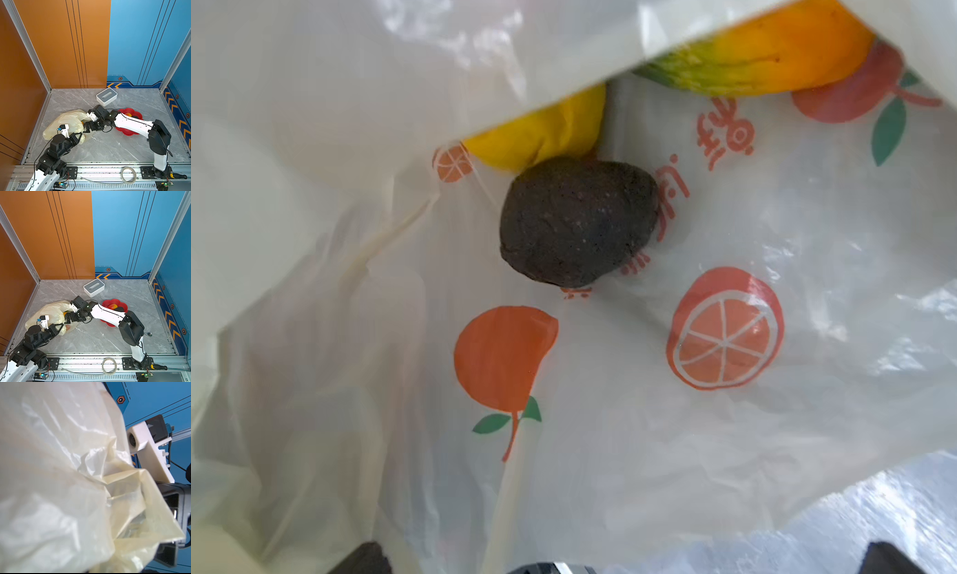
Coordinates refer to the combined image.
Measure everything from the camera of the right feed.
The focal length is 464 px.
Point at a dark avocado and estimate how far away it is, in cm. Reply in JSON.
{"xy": [580, 221], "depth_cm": 20.1}
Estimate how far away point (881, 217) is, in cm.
17.0
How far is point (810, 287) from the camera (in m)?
0.187
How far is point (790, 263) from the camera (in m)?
0.192
